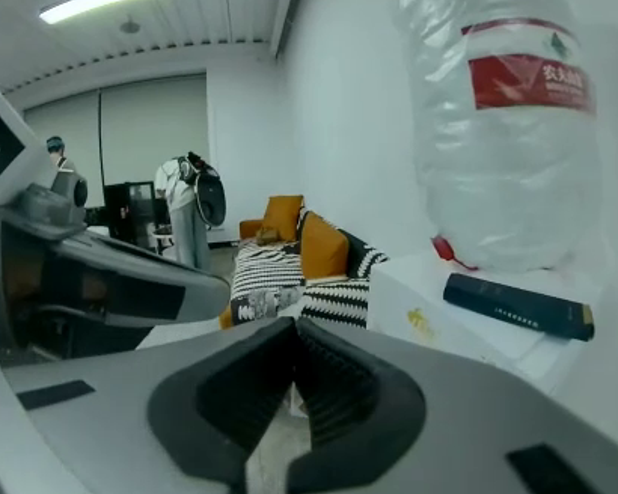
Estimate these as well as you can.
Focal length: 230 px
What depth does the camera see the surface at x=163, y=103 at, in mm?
Relative to the camera, the surface at x=163, y=103 sits at a depth of 2393 millimetres.
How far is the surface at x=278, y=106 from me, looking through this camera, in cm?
From the lens, the surface at x=278, y=106 is about 259.7 centimetres away.
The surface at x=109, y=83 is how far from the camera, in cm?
Measured from the camera, the surface at x=109, y=83 is 199.4 centimetres away.
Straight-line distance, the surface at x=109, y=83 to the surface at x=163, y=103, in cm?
As the crow flies, the surface at x=109, y=83 to the surface at x=163, y=103 is 89.7 centimetres.
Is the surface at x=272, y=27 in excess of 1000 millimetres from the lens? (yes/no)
yes
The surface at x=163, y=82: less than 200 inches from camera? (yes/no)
yes
